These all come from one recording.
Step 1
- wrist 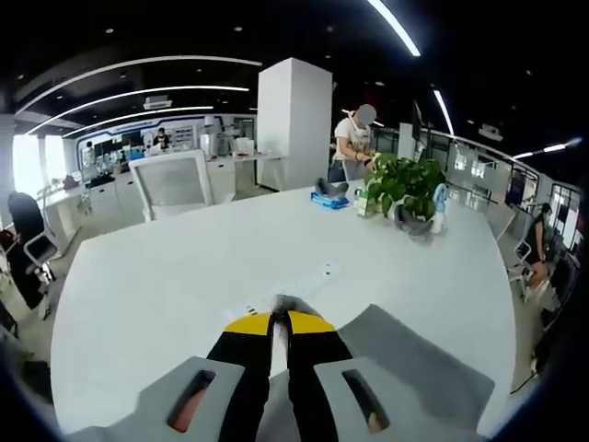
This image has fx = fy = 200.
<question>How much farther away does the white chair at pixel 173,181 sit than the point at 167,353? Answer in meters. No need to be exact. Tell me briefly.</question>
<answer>About 0.64m.</answer>
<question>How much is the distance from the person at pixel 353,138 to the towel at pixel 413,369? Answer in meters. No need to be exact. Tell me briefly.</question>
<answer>Just about 1.62m.</answer>
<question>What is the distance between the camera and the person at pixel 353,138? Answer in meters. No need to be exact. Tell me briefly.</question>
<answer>Roughly 1.46m from the viewpoint.</answer>
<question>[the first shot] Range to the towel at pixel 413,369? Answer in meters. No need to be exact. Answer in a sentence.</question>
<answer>It's 0.20m away.</answer>
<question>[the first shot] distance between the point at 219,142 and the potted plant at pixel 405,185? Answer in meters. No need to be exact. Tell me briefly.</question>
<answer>Just about 3.23m.</answer>
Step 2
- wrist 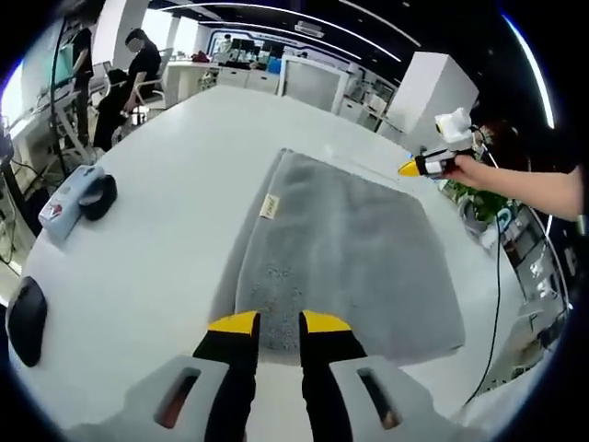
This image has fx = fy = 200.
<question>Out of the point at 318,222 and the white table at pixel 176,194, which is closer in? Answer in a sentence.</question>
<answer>The closer one is the white table at pixel 176,194.</answer>
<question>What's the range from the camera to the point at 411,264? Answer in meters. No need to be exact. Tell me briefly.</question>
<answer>Roughly 0.25m from the viewpoint.</answer>
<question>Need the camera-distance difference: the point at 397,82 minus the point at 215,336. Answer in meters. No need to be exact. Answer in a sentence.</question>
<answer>The point at 397,82 is farther by 4.37m.</answer>
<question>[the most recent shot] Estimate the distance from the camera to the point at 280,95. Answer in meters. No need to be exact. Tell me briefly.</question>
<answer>Roughly 1.12m from the viewpoint.</answer>
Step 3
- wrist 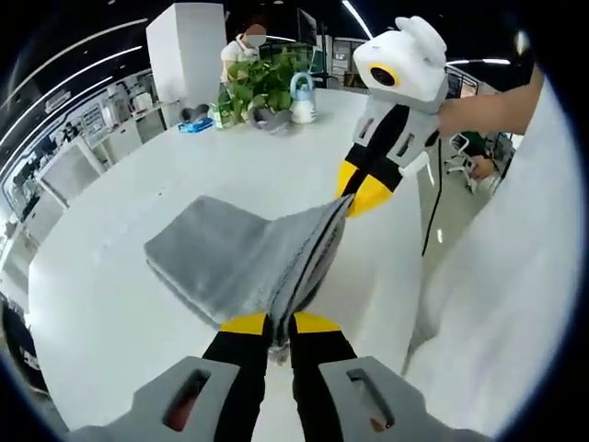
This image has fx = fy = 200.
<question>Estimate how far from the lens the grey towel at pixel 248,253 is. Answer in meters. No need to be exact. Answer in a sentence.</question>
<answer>Its depth is about 0.28m.</answer>
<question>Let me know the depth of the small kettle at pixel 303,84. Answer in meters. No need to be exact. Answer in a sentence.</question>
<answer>Its depth is about 0.59m.</answer>
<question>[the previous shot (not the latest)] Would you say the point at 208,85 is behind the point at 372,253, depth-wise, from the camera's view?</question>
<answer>Yes.</answer>
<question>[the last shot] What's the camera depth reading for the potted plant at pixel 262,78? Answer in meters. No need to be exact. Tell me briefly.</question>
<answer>Close to 0.54m.</answer>
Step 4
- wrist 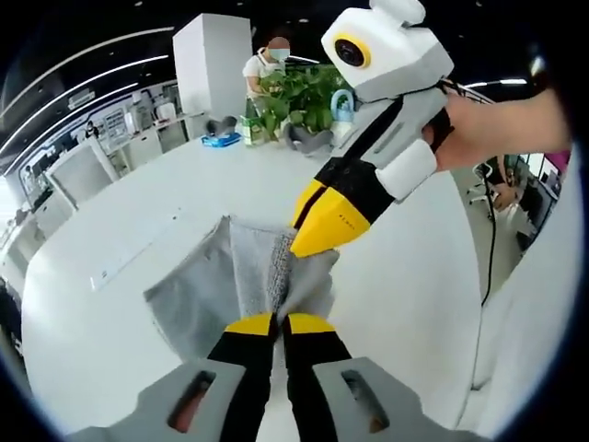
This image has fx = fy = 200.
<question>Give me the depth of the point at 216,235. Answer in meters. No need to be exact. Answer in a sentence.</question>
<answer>I'd say 0.25m.</answer>
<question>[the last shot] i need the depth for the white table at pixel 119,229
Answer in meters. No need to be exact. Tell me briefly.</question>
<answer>Looks like 0.34m.</answer>
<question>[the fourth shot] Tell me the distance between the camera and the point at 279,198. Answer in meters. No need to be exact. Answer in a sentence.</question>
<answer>It's roughly 0.40m from the lens.</answer>
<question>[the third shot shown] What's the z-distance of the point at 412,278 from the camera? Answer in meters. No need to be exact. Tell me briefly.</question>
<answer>Depth: 0.25m.</answer>
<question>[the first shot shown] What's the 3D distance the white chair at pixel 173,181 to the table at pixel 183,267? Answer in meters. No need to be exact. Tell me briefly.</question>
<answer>About 0.62m apart.</answer>
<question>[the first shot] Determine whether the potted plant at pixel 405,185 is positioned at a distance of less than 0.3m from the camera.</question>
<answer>No.</answer>
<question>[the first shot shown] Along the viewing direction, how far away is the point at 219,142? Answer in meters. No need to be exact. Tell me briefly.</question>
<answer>About 3.10m from the camera.</answer>
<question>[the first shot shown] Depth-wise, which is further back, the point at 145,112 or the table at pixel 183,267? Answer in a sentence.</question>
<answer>The point at 145,112 is the farther one.</answer>
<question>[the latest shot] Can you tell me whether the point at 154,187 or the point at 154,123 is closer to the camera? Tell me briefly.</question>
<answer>Going with the point at 154,187.</answer>
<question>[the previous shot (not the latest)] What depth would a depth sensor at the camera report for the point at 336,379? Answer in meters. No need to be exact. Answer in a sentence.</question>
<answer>The point at 336,379 sits about 0.05m away.</answer>
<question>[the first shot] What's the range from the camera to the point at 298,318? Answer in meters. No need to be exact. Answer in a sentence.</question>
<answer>Its depth is about 0.10m.</answer>
